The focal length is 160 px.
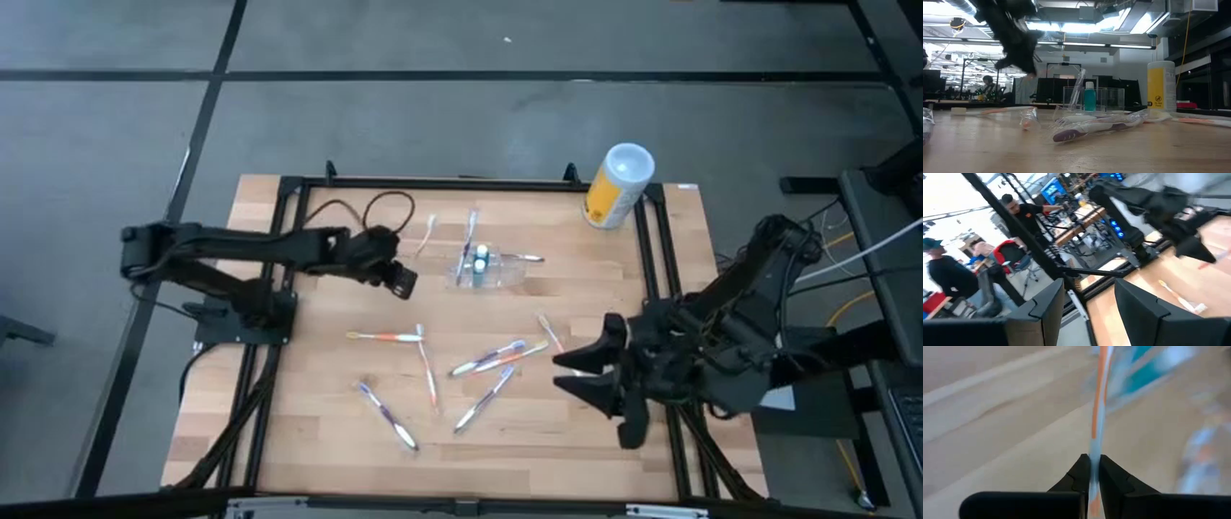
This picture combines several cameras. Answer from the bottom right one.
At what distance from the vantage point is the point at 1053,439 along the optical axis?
20.4cm

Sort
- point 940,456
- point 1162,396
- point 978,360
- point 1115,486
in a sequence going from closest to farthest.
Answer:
point 1115,486 < point 940,456 < point 978,360 < point 1162,396

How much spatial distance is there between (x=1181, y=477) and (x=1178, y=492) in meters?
0.027

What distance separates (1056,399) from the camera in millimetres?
213

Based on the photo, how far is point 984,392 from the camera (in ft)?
0.600

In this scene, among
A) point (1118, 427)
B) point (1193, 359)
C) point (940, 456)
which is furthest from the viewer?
point (1193, 359)

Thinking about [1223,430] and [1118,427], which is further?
[1223,430]

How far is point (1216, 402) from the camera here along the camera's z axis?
1.122 ft

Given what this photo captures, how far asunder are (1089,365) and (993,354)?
0.130m

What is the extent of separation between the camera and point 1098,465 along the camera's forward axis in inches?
3.58

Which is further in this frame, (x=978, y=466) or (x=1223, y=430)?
(x=1223, y=430)

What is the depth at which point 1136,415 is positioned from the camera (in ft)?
0.846

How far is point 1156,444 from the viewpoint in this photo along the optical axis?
0.264 metres

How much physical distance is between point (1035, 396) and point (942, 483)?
137 mm

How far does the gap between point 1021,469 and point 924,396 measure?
0.415 feet

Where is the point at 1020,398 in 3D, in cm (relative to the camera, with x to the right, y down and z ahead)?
(-7.0, -4.2, 19.7)

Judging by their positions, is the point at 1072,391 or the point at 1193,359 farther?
the point at 1193,359

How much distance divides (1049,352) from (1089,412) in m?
0.101

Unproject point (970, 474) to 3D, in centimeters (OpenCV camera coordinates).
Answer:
(-11.5, 4.6, 16.7)

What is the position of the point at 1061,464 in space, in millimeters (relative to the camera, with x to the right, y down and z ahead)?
(-20, 41, 203)

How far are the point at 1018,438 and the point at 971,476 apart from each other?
0.063m

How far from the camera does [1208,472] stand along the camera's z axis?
0.298 meters

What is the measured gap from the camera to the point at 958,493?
16.1 centimetres
